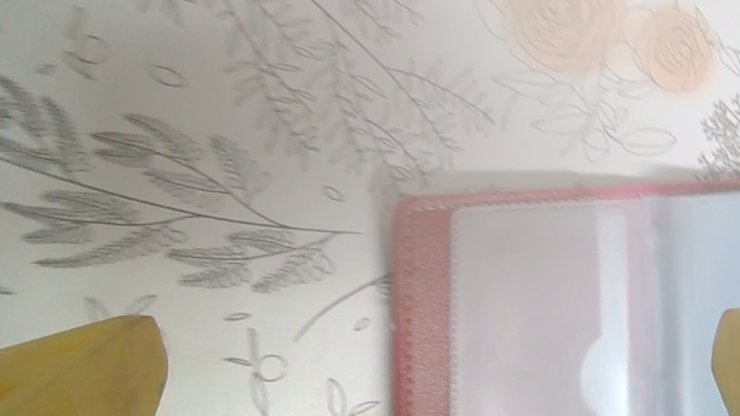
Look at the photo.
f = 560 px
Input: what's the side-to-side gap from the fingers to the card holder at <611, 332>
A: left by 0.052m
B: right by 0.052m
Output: B: right by 0.052m
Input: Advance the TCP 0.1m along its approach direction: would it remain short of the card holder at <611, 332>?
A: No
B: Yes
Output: A: No
